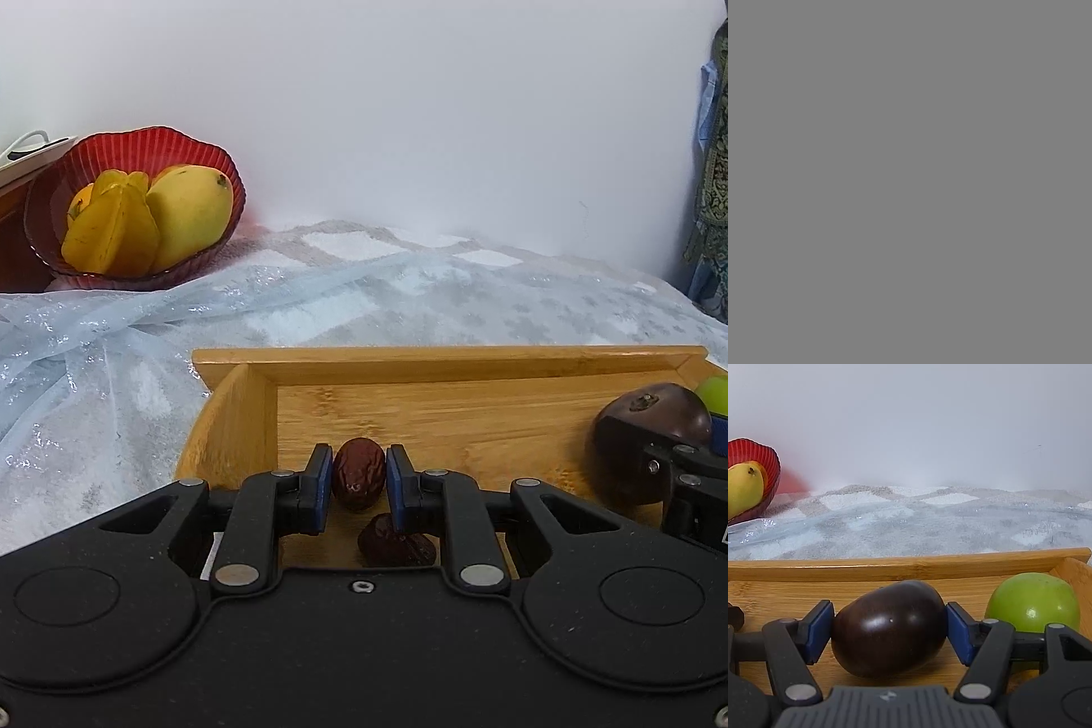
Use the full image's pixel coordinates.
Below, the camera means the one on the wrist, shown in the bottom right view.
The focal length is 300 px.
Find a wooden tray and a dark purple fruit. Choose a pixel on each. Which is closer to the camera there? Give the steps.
Wooden tray: pixel (893, 568), depth ~ 24.2 cm
Dark purple fruit: pixel (889, 634), depth ~ 11.5 cm
Comparison: 11.5 < 24.2
Closer to the camera: dark purple fruit
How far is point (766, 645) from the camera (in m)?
0.08
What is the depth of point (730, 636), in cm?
7.9
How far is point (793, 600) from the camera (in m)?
0.23
